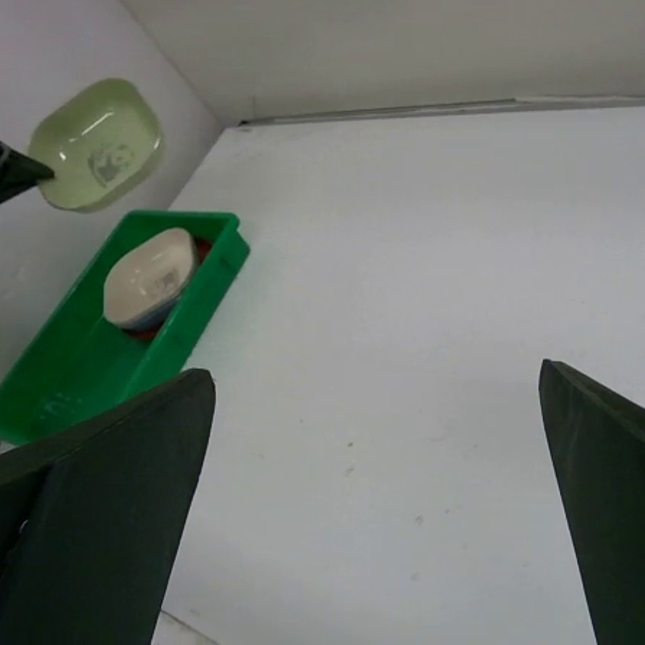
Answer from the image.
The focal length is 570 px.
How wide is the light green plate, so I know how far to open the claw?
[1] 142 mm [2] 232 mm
1
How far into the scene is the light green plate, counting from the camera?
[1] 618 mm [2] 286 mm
1
